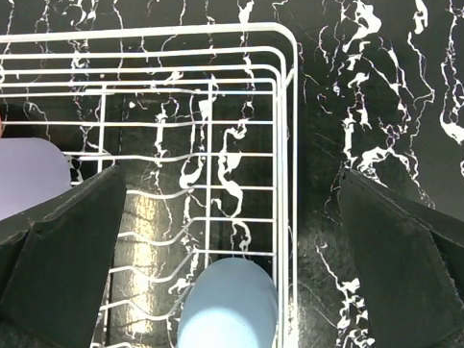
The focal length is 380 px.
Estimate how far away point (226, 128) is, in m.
0.383
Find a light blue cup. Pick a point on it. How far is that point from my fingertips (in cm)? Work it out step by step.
Where the fingertips would meet: at (228, 179), depth ≈ 14.9 cm
Light blue cup: at (227, 311), depth ≈ 23.3 cm
Forward = object depth - fingertip depth = 23.3 - 14.9 = 8.4 cm
Right of the fingertips ≈ -0.2 cm
Down from the fingertips ≈ 9.4 cm
Distance = sqrt(forward^2 + right^2 + down^2) = sqrt(8.4^2 + (-0.2)^2 + 9.4^2) = 12.6 cm
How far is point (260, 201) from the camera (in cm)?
36.8
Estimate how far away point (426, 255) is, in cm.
8.2
